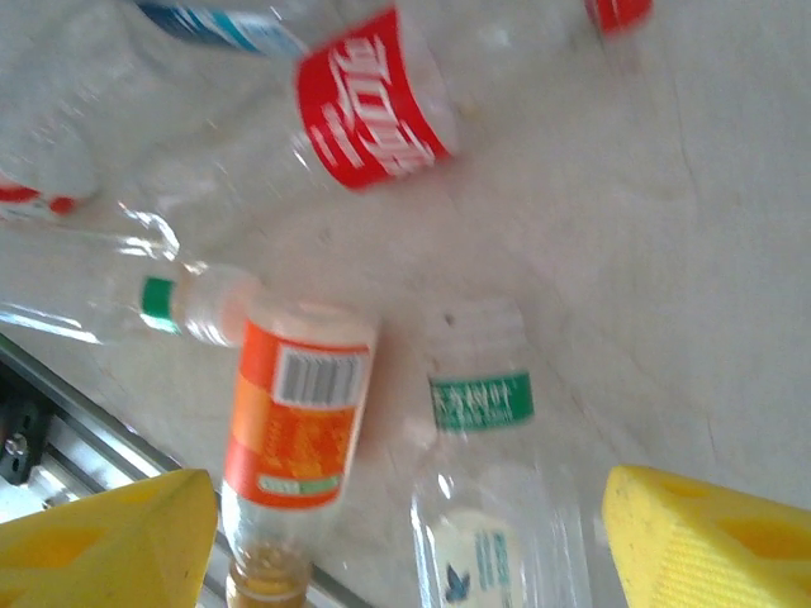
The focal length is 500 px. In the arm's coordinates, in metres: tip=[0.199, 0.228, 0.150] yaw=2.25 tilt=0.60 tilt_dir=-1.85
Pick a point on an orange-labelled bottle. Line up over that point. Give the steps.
Orange-labelled bottle: at (298, 424)
Going straight down, the gripper lands at: (503, 406)
Gap right in the picture ≈ -0.081 m
Gap up in the picture ≈ -0.010 m
Picture right, in the arm's axes = (cos(yaw), sin(yaw)) = (cos(2.25), sin(2.25)) = (-0.628, 0.778)
Picture up, in the arm's axes = (-sin(yaw), cos(yaw)) = (-0.778, -0.628)
Move = gap right × picture right + gap up × picture up = -0.081 × (-0.628, 0.778) + (-0.010) × (-0.778, -0.628) = (0.059, -0.057) m
Target = tip + move = (0.199, 0.228) + (0.059, -0.057) = (0.258, 0.171) m
Distance to move = √(0.059² + (-0.057)²) = 0.082 m
Lined up before moving (within 0.02 m)? 0.082 ≥ 0.02, so no
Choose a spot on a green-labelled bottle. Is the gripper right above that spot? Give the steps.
Green-labelled bottle: at (482, 508)
Going straight down, the gripper lands at: (503, 406)
Gap right in the picture ≈ -0.006 m
Gap up in the picture ≈ -0.035 m
Picture right, in the arm's axes = (cos(yaw), sin(yaw)) = (cos(2.25), sin(2.25)) = (-0.628, 0.778)
Picture up, in the arm's axes = (-sin(yaw), cos(yaw)) = (-0.778, -0.628)
Move = gap right × picture right + gap up × picture up = -0.006 × (-0.628, 0.778) + (-0.035) × (-0.778, -0.628) = (0.031, 0.017) m
Target = tip + move = (0.199, 0.228) + (0.031, 0.017) = (0.230, 0.245) m
Distance to move = √(0.031² + 0.017²) = 0.035 m
Lined up (within 0.02 m)? 0.035 ≥ 0.02, so no
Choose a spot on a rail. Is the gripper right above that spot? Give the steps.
Rail: at (57, 397)
Going straight down, the gripper lands at: (503, 406)
Gap right in the picture ≈ -0.324 m
Gap up in the picture ≈ -0.020 m
Picture right, in the arm's axes = (cos(yaw), sin(yaw)) = (cos(2.25), sin(2.25)) = (-0.628, 0.778)
Picture up, in the arm's axes = (-sin(yaw), cos(yaw)) = (-0.778, -0.628)
Move = gap right × picture right + gap up × picture up = -0.324 × (-0.628, 0.778) + (-0.020) × (-0.778, -0.628) = (0.219, -0.240) m
Target = tip + move = (0.199, 0.228) + (0.219, -0.240) = (0.418, -0.012) m
Distance to move = √(0.219² + (-0.240)²) = 0.325 m
Lined up (within 0.02 m)? 0.325 ≥ 0.02, so no
